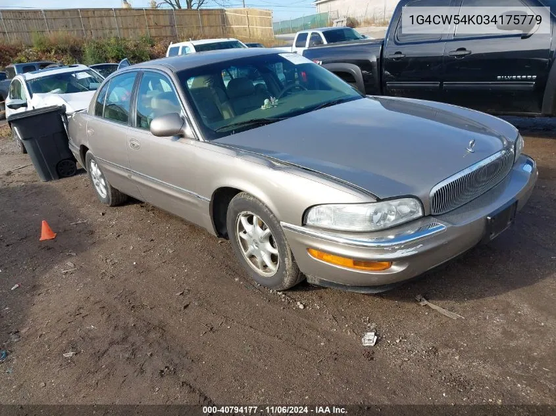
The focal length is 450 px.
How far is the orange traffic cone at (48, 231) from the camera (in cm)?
494.1
